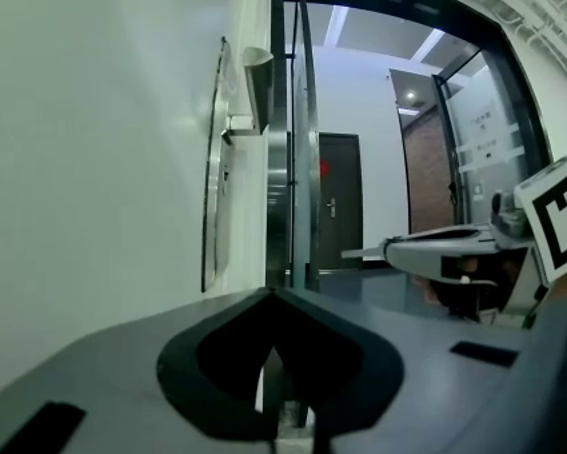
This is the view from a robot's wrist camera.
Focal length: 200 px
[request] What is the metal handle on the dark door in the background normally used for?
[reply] It is used to open and close the door.
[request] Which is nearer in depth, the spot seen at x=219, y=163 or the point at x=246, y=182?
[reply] the spot seen at x=219, y=163
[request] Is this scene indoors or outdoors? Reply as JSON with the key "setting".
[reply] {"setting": "indoors"}
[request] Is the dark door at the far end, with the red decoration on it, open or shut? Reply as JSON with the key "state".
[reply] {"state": "shut"}
